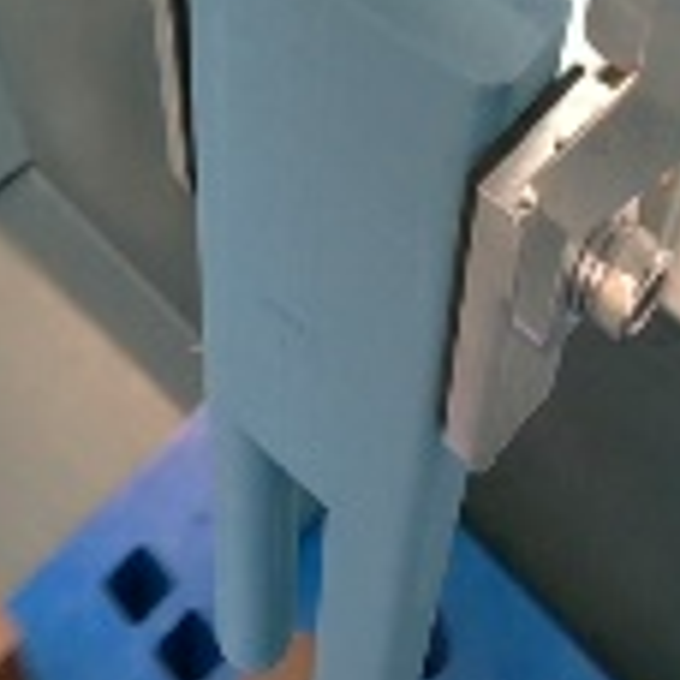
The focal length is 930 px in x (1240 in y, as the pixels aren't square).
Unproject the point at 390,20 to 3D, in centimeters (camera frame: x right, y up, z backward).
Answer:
(0.6, 2.8, -11.2)

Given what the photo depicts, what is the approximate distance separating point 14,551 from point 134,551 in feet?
0.283

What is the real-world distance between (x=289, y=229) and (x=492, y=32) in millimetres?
42

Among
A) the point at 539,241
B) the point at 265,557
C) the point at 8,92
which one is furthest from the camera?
the point at 8,92

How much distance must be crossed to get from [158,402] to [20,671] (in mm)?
225

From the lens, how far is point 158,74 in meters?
0.466

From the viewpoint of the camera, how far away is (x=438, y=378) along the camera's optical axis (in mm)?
135

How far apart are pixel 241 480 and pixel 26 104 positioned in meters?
0.417

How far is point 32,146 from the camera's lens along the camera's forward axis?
56.1cm

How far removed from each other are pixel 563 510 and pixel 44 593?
0.716 feet

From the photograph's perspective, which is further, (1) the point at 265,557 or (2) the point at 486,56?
(1) the point at 265,557

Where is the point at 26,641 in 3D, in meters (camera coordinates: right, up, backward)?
(-0.126, -0.091, -0.363)

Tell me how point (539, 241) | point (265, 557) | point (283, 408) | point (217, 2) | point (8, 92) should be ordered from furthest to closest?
1. point (8, 92)
2. point (265, 557)
3. point (283, 408)
4. point (217, 2)
5. point (539, 241)

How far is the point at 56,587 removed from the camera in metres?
0.375

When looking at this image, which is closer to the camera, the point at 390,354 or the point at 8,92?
the point at 390,354

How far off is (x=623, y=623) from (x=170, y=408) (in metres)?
0.237

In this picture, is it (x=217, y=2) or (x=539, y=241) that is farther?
(x=217, y=2)

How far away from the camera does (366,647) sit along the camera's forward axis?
0.180 m

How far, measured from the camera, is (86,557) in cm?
38.3

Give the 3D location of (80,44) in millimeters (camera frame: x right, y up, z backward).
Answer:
(-138, 117, -501)

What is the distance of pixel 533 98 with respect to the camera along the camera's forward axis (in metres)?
0.111

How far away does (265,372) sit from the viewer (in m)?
0.162

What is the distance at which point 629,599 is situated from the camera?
0.385 meters
